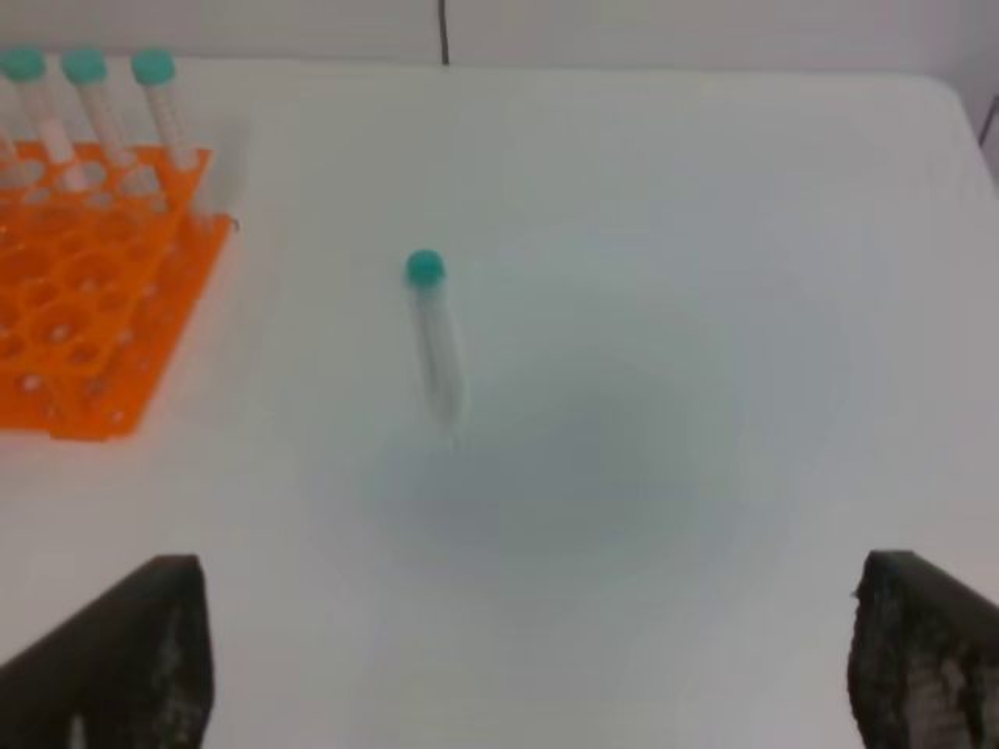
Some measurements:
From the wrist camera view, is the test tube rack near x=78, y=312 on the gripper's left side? Yes
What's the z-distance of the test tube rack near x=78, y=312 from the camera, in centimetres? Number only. 45.5
